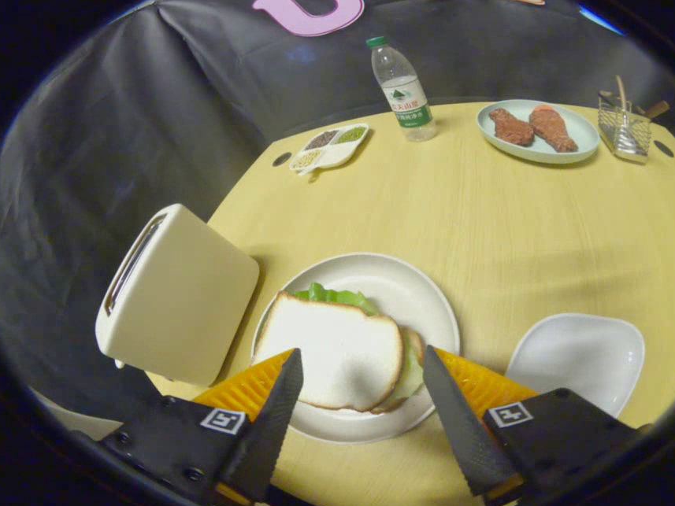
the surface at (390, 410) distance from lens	174 mm
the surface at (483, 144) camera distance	323 mm
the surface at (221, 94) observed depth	645 mm
